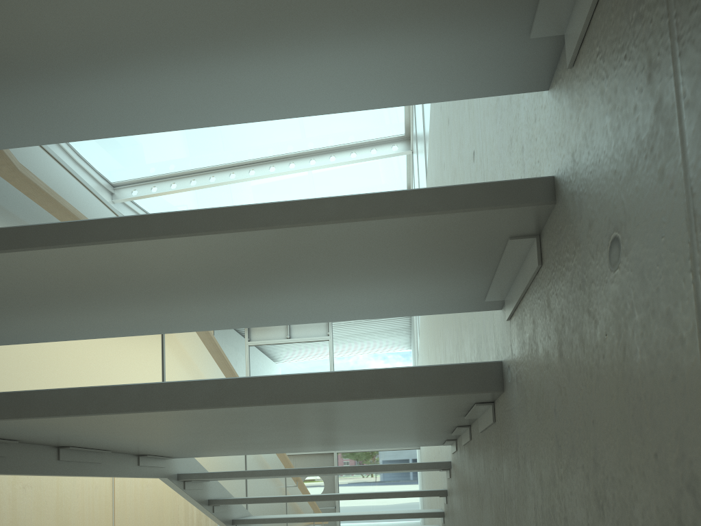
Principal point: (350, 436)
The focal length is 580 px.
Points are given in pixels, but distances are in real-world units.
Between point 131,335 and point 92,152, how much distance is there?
799 cm

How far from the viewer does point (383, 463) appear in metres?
13.1

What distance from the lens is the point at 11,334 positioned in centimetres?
129

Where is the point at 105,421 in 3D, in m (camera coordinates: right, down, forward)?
(-0.63, -0.04, 1.49)

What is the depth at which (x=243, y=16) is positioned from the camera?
25.3 inches

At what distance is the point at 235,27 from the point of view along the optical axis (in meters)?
0.66

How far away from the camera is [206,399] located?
1.35 metres

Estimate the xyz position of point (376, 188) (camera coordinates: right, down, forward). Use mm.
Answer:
(429, -4158, 9709)

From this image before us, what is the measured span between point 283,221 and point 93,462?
74.5 inches

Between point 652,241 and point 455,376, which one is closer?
point 652,241

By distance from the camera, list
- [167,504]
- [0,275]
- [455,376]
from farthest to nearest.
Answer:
[167,504] → [455,376] → [0,275]

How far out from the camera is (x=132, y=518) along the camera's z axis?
9321 mm

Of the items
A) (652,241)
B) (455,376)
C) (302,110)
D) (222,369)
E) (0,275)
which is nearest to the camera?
(652,241)

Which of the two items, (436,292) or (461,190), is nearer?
(461,190)

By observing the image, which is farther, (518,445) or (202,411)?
(202,411)

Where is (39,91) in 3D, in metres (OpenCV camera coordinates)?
(-0.40, -0.44, 0.75)

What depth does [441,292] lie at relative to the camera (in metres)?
1.12

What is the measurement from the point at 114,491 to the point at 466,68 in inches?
354

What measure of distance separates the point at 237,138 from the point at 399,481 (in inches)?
302

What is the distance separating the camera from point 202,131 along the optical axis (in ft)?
25.1

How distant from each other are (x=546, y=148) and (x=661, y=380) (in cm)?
49

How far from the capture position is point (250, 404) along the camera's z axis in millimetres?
1333

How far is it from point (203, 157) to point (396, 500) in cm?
782
